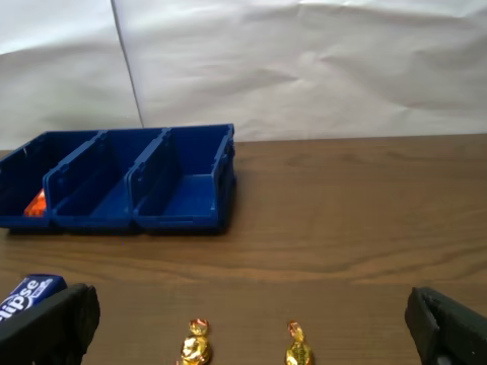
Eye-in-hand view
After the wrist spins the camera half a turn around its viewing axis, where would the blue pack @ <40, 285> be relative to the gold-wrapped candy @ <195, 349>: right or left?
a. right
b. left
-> a
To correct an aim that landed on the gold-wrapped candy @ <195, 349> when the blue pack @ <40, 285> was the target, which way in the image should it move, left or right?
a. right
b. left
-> b
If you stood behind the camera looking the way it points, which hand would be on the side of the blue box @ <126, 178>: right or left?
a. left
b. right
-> a
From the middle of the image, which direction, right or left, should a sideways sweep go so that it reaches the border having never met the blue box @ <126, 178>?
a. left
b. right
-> b
